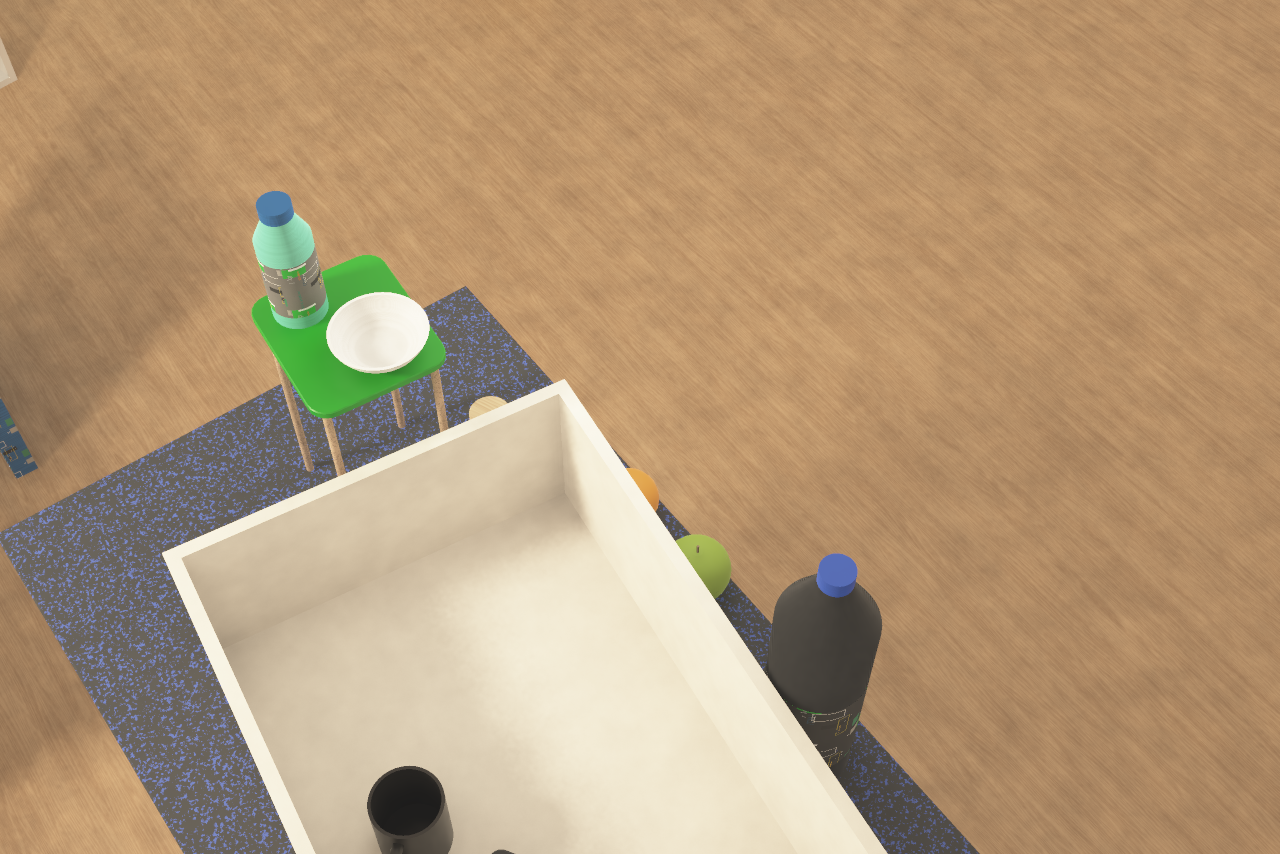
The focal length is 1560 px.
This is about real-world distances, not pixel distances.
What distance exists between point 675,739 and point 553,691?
125mm

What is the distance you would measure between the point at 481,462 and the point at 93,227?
156.1 cm

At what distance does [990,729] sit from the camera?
7.192 feet

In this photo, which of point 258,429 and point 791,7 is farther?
point 791,7

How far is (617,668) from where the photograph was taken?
4.884 ft

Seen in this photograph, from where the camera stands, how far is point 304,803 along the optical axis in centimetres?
140.6

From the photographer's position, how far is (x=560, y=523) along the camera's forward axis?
1.587m

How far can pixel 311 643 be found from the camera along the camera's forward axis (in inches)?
59.19

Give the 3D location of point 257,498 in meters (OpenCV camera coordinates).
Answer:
(-0.395, 0.074, 1.607)

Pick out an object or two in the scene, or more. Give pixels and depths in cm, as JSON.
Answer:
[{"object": "bottle", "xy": [825, 654], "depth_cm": 122.7}]

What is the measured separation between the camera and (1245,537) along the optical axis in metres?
2.385

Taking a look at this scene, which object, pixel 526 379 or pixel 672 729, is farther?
pixel 526 379

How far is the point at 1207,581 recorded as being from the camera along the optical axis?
233.8 cm

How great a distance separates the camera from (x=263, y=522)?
4.554 feet

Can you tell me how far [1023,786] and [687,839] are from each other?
35.66 inches

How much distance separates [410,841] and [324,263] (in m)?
1.582

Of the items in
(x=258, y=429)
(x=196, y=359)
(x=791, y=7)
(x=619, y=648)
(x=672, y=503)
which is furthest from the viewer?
(x=791, y=7)

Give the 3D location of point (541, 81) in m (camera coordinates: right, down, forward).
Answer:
(-0.190, -0.666, 3.000)
